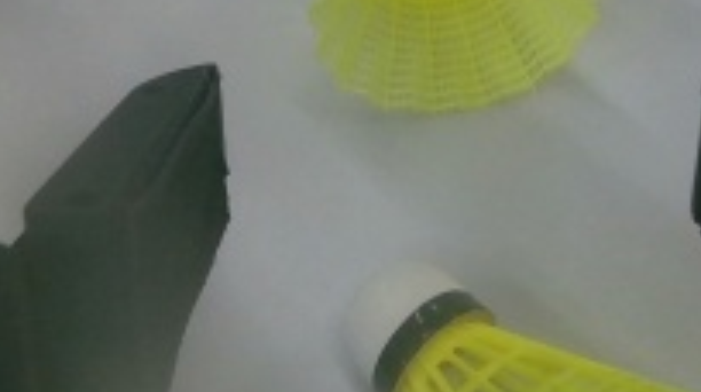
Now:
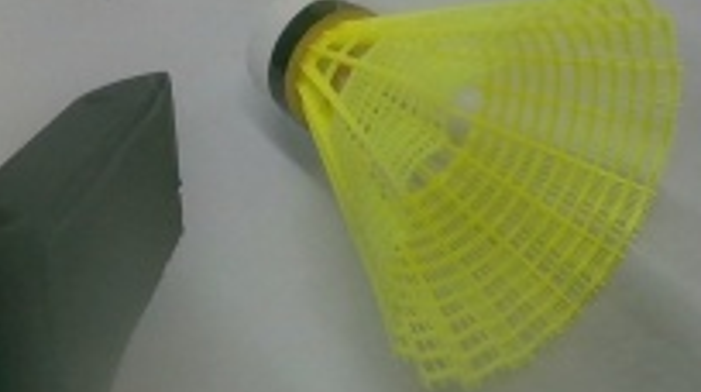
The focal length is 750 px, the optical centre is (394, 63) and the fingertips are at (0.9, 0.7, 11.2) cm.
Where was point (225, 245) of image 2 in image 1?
out of view
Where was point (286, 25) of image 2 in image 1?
[399, 327]
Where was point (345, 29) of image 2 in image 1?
[474, 332]
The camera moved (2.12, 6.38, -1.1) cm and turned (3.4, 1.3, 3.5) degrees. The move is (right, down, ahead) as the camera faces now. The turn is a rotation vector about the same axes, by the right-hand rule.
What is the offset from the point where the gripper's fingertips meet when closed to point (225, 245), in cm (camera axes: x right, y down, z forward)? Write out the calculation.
Match in image 1: out of view, so can't triangulate
Depth by eye ≈ 14.9 cm
Right of the camera = (x − centre x) × depth ÷ focal length = (225 − 394) × 14.9 ÷ 750 = -3.4 cm
Down from the camera = (y − centre y) × depth ÷ focal length = (245 − 63) × 14.9 ÷ 750 = 3.6 cm
Offset = (right, down, depth) − fingertips = (-3.4, 3.6, 14.9) − (0.9, 0.7, 11.2) = (-4.3, 2.9, 3.7) cm
Between the fingers? no
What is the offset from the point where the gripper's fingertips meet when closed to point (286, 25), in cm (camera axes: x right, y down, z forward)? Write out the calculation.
Match in image 1: (399, 327)
Lens distortion: small
With the camera's turn undone = (399, 327) rotated by (-3.4, -1.3, -3.5) degrees = (400, 378)
Shift in y = 378 − 25 = 353 px
Pixels from centre = 378 − 63 = 315 px
Depth = (focal length × move down − pixels from centre × move ahead) ÷ shift = (750 × 6.38 − 315 × (-1.1)) ÷ 353 = (4785 − (-346.5)) ÷ 353 = 5131.5 ÷ 353 = 14.5 cm
Right of the camera = (x − centre x) × depth ÷ focal length = (286 − 394) × 14.5 ÷ 750 = -2.1 cm
Down from the camera = (y − centre y) × depth ÷ focal length = (25 − 63) × 14.5 ÷ 750 = -0.7 cm
Offset = (right, down, depth) − fingertips = (-2.1, -0.7, 14.5) − (0.9, 0.7, 11.2) = (-3.0, -1.4, 3.3) cm
Between the fingers? no
